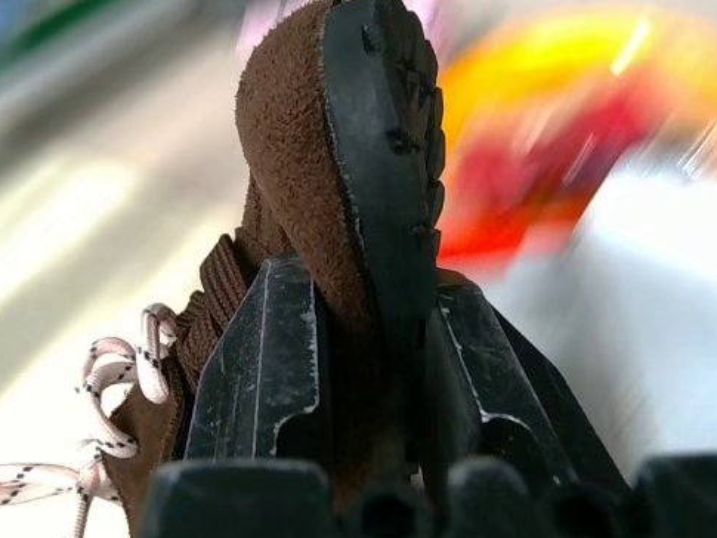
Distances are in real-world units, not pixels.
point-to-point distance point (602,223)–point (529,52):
16.2 cm
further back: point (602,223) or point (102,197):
point (102,197)
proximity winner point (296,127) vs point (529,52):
point (296,127)
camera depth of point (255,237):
11.0 cm
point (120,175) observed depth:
41.7 cm
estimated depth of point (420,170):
7.6 cm
